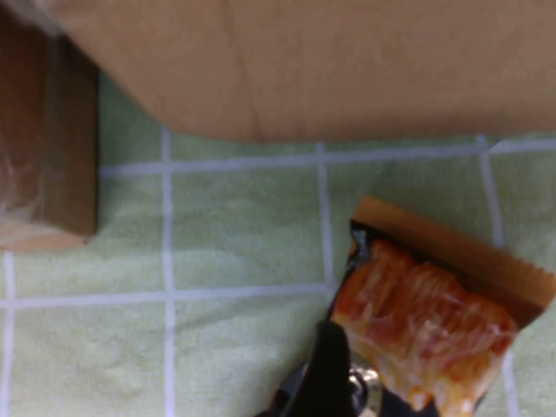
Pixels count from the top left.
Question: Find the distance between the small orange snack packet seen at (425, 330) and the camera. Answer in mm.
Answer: Depth: 140mm.

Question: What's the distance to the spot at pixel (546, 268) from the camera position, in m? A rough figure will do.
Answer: About 0.16m from the camera.

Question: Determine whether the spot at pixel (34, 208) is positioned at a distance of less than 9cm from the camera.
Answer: no

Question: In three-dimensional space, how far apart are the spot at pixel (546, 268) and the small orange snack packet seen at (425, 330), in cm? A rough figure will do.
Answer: I'd say 5cm.

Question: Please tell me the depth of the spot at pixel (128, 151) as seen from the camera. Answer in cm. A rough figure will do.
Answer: About 18cm from the camera.

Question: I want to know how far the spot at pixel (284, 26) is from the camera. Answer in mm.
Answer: It's about 89mm away.

